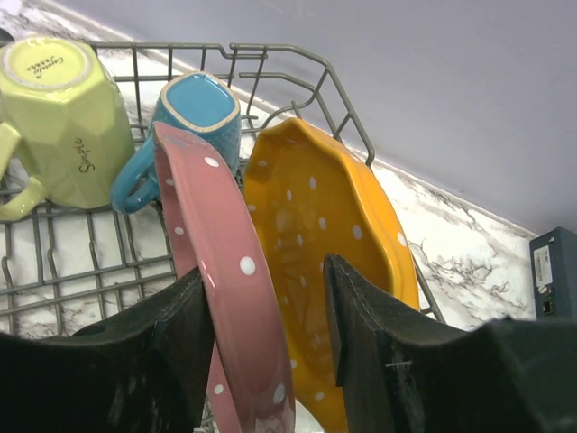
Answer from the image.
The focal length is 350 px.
Tell me how much farther the gripper must advance to line up with the yellow plate at (317, 203). No need to be exact.
=> 6 cm
How far away is the pink plate at (209, 223) from the hand's fingertips? No need to be exact.
=> 4 cm
Sighting down the gripper, is the yellow plate at (317, 203) within 2 cm of that line?
=> No
